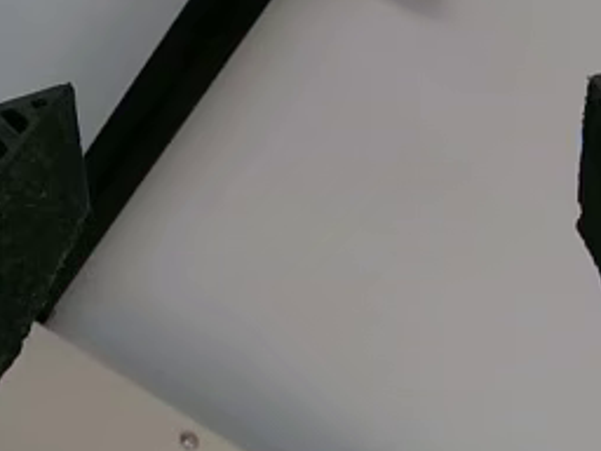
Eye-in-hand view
Input: Estimate the camera's range to the point at <118, 445>. Use a full sentence.
Output: The distance from the camera to the point at <118, 445> is 24.3 in.
Input: Estimate depth: the point at <83, 271>. Tell me briefly.
Output: The point at <83, 271> sits 26.9 in from the camera.
Input: Which sits in front relative to the camera, the point at <191, 261> or the point at <552, 38>? Use a full sentence.
Output: In the depth comparison of the point at <191, 261> and the point at <552, 38>, the closer one is the point at <552, 38>.
Input: Would you say the point at <275, 287> sits under 19 in away from the camera? Write 1 for yes and 0 for no.
Output: 0
Input: Out of the point at <367, 416> and the point at <515, 95>, which is closer in? Use a full sentence.
Output: Looking at the point at <367, 416> and the point at <515, 95>, the camera sits closer to the point at <515, 95>.
